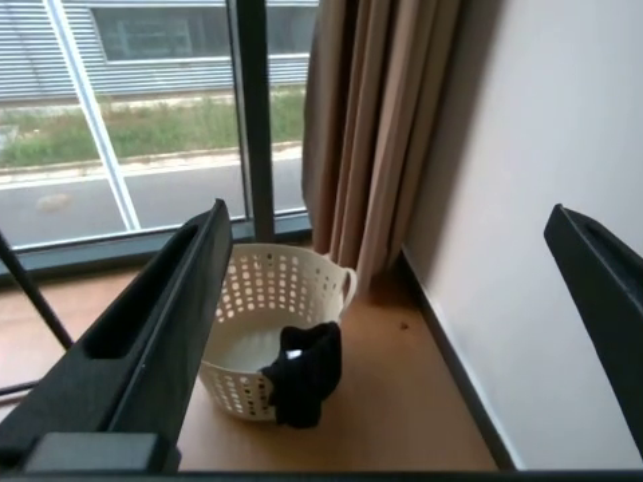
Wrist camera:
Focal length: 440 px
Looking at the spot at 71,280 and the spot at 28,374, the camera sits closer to the spot at 28,374.
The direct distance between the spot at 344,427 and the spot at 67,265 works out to 3.1ft.
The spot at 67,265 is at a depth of 4.4ft.
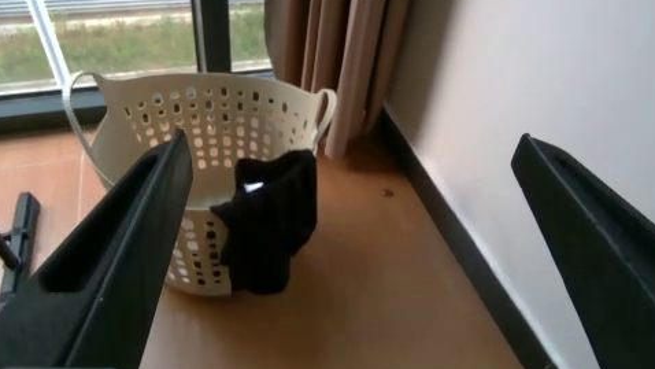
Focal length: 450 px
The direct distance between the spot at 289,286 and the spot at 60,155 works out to 2.3ft.
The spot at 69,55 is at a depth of 4.1ft.
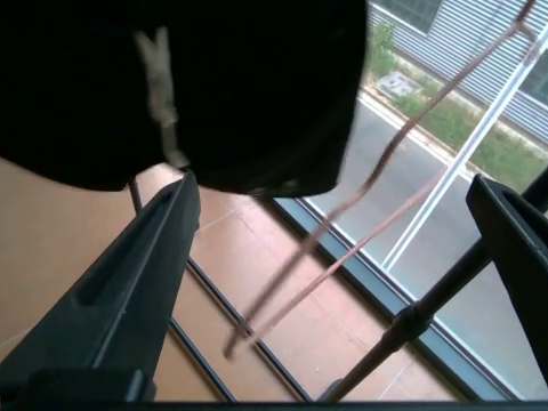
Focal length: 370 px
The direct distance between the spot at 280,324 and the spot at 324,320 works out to 0.5ft.
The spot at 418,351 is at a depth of 3.8ft.
